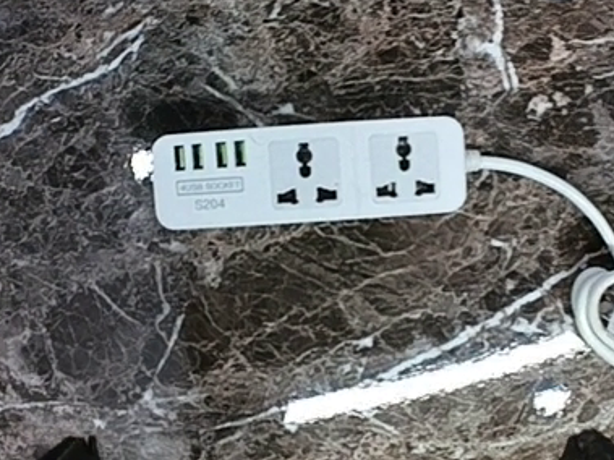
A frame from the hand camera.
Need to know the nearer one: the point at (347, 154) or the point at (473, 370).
the point at (347, 154)
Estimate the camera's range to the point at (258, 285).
~31.4 cm
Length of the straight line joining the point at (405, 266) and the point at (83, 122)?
~20.4 cm
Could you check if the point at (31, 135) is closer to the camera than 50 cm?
yes
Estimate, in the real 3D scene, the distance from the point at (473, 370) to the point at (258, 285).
~13.8 cm
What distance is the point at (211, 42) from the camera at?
~29.4 cm
